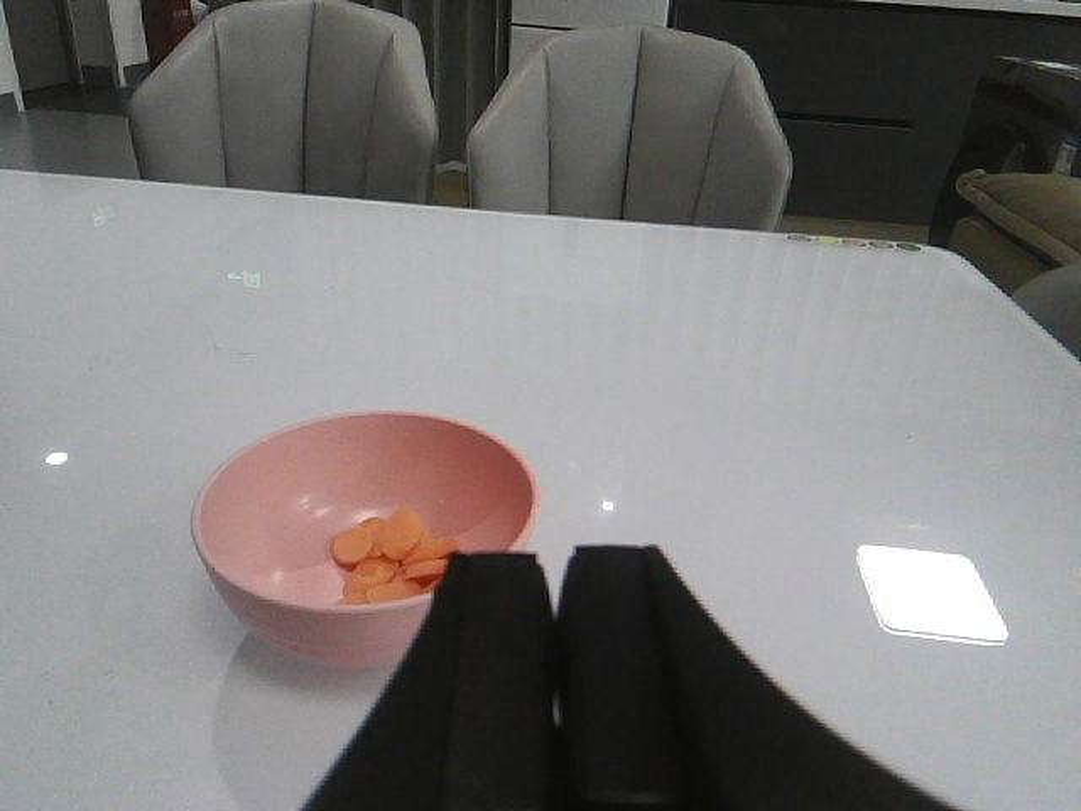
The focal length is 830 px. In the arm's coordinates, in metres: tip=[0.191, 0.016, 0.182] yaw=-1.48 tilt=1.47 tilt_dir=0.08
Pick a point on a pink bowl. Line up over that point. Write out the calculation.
Pink bowl: pixel (267, 514)
Spot straight below the gripper: (557, 614)
Gap right in the picture ≈ -0.118 m
Gap up in the picture ≈ 0.210 m
Picture right, in the arm's axes = (cos(yaw), sin(yaw)) = (cos(-1.48), sin(-1.48)) = (0.091, -0.996)
Picture up, in the arm's axes = (-sin(yaw), cos(yaw)) = (0.996, 0.091)
Move = gap right × picture right + gap up × picture up = -0.118 × (0.091, -0.996) + 0.210 × (0.996, 0.091) = (0.198, 0.137) m
New position = tip + move = (0.191, 0.016) + (0.198, 0.137) = (0.389, 0.153) m
Distance to move = √(0.198² + 0.137²) = 0.241 m
Lined up before the move (within 0.02 m)? 0.241 ≥ 0.02, so no
